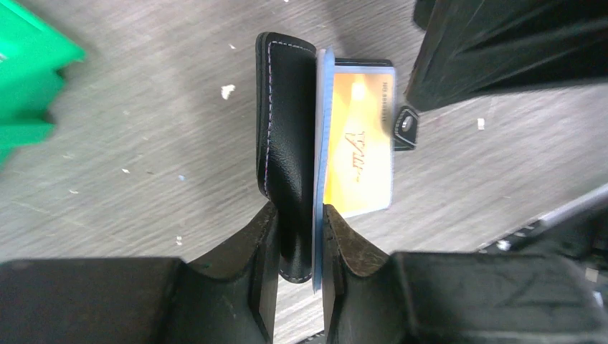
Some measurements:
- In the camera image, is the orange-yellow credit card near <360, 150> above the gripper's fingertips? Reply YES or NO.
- YES.
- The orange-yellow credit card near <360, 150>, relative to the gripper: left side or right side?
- Right!
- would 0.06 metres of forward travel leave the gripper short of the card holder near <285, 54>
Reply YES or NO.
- NO.
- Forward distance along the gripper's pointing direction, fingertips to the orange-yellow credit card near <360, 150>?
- Looks like 2.2 inches.
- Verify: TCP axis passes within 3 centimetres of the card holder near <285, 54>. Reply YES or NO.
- NO.
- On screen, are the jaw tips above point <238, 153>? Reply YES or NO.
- NO.
